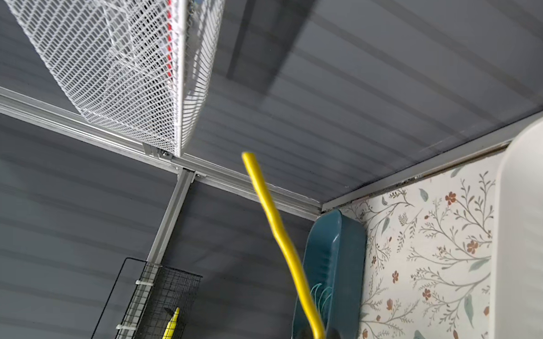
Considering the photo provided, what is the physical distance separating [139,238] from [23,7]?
65.0 centimetres

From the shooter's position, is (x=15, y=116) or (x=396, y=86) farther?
(x=15, y=116)

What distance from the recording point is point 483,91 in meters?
0.325

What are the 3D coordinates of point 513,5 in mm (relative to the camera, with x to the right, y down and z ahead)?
(206, -131, 230)

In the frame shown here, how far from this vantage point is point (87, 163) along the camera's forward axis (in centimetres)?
81.5

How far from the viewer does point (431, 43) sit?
292 millimetres

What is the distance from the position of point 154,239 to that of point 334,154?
1.625ft

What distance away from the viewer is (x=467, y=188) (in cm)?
36.6

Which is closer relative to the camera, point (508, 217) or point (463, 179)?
point (508, 217)

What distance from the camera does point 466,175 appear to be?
1.228 ft

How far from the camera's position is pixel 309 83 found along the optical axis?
1.369 feet

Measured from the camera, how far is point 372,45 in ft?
1.056

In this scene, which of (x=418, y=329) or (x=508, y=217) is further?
(x=418, y=329)

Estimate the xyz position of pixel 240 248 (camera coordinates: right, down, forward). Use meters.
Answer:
(-0.077, 0.199, 0.854)

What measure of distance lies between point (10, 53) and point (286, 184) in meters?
0.589

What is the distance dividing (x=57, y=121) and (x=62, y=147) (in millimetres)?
58

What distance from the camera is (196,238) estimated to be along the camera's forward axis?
83.4 cm
